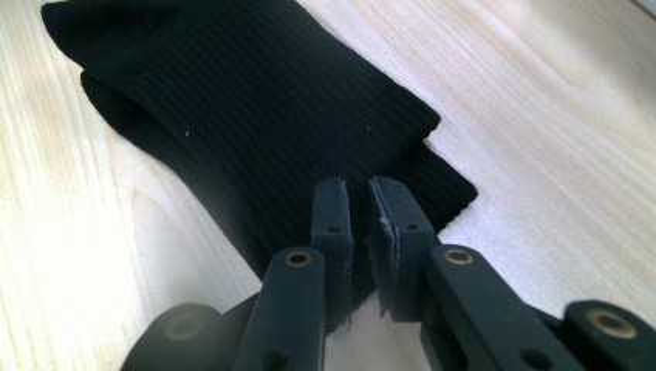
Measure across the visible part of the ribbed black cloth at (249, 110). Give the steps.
Actual span ≈ 8.0 cm
Edges: (181, 178), (327, 34)
Apparent span = √((327 - 181)² + (178 - 34)²) = 205 px
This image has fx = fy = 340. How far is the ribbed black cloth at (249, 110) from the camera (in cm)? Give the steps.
Depth = focal length · actual span / apparent span = 340 · 8.0 / 205 = 13.3 cm
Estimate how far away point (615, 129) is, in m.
0.116
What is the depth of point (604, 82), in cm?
12.1
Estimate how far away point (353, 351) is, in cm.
10.7
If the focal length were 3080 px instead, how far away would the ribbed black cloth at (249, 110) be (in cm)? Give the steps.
Depth = focal length · actual span / apparent span = 3080 · 8.0 / 205 = 120.2 cm
